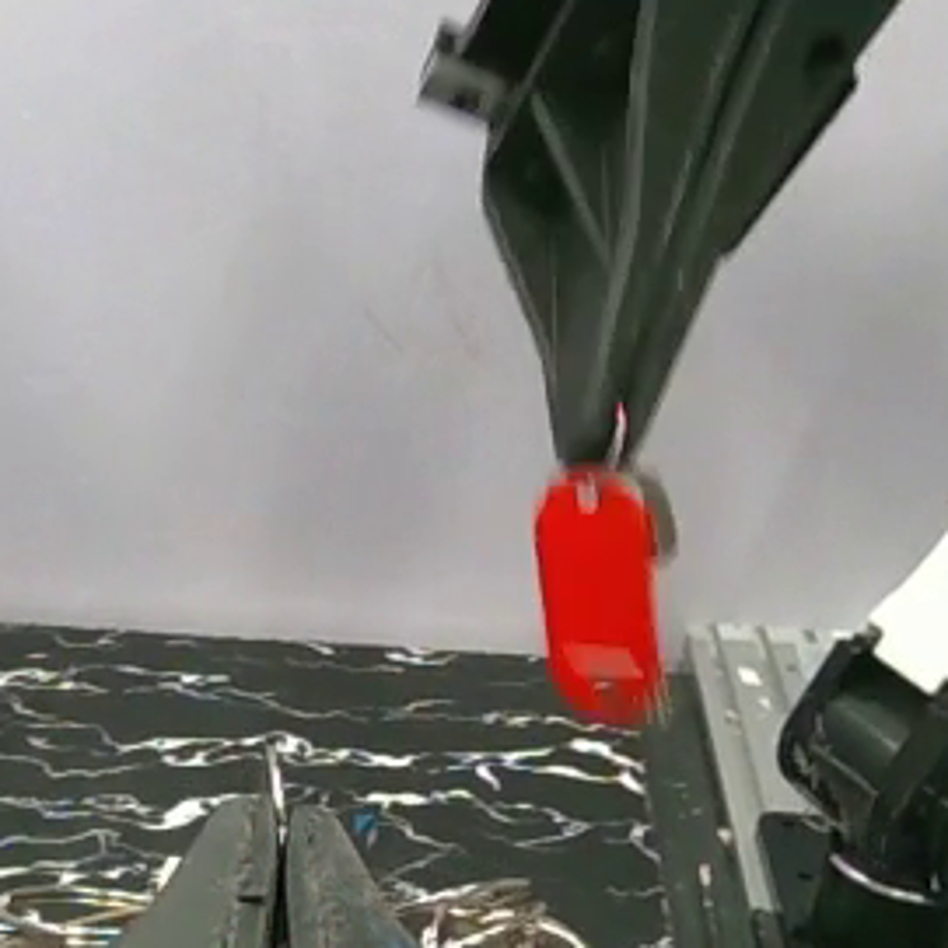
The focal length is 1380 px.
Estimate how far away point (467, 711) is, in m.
0.771
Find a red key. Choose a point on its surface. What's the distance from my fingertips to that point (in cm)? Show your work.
Where the fingertips would meet: pixel (278, 833), depth ≈ 14.9 cm
Red key: pixel (596, 522), depth ≈ 25.3 cm
Forward = object depth - fingertip depth = 25.3 - 14.9 = 10.4 cm
Right of the fingertips ≈ 5.7 cm
Down from the fingertips ≈ -4.4 cm
Total distance = √(forward² + right² + down²) = √(10.4² + 5.7² + (-4.4)²) = 12.6 cm
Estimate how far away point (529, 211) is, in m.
0.280
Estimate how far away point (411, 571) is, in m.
0.834
